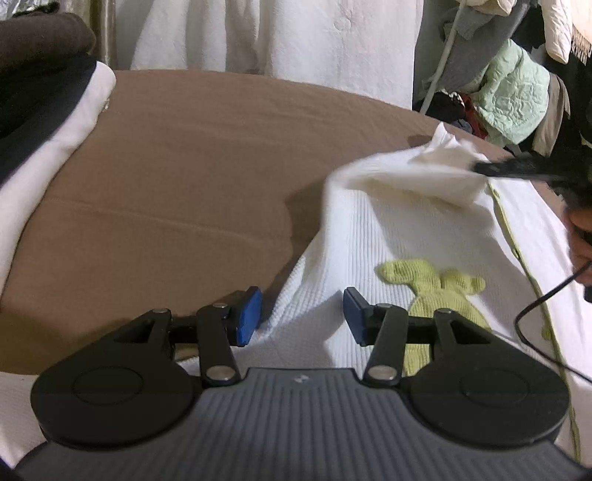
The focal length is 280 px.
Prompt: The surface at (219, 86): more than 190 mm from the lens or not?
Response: yes

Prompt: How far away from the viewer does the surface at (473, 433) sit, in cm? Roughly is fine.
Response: 4

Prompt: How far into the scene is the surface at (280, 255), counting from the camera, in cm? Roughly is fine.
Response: 21

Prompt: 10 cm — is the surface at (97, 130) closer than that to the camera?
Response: no

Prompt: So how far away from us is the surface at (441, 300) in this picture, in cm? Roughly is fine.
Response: 18

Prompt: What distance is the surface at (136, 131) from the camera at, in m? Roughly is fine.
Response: 0.28

